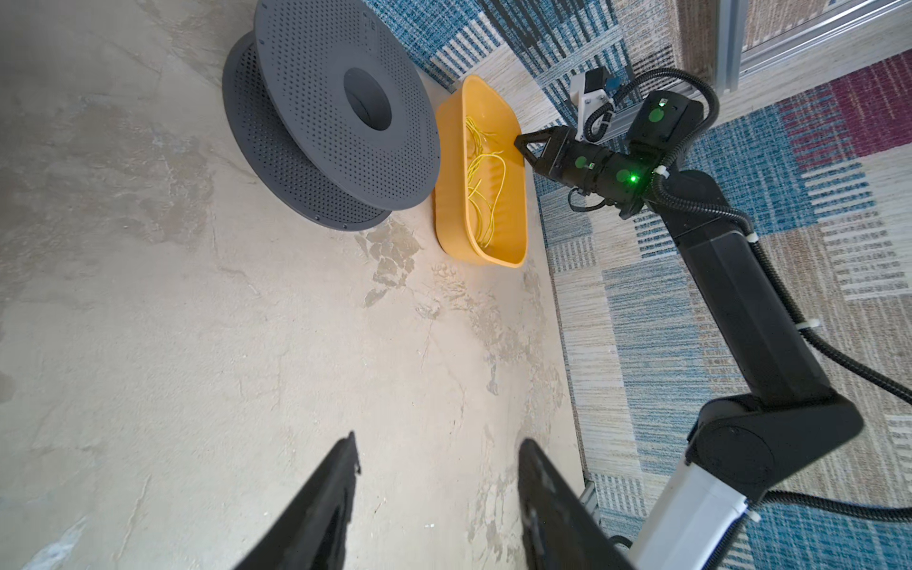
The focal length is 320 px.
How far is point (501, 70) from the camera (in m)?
0.567
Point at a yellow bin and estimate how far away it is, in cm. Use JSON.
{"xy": [476, 101], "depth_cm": 49.9}
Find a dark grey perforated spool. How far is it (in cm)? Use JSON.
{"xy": [289, 175], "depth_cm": 29.2}
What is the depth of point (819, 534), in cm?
50.2
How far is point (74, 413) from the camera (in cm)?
17.1
